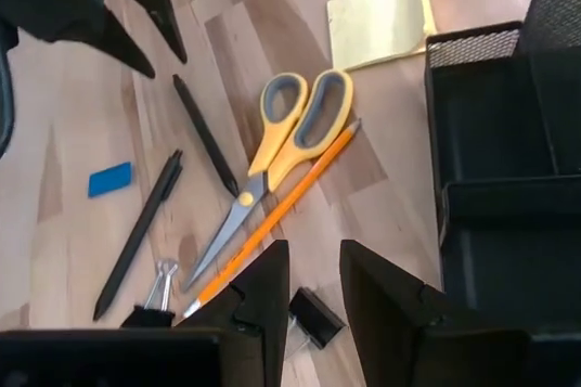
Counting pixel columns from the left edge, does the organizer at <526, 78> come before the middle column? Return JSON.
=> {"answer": "no"}
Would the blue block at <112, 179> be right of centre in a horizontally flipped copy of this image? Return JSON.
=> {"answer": "yes"}
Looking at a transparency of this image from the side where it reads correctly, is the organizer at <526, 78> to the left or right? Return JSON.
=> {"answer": "right"}
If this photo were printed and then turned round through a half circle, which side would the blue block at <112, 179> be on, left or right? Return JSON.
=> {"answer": "right"}
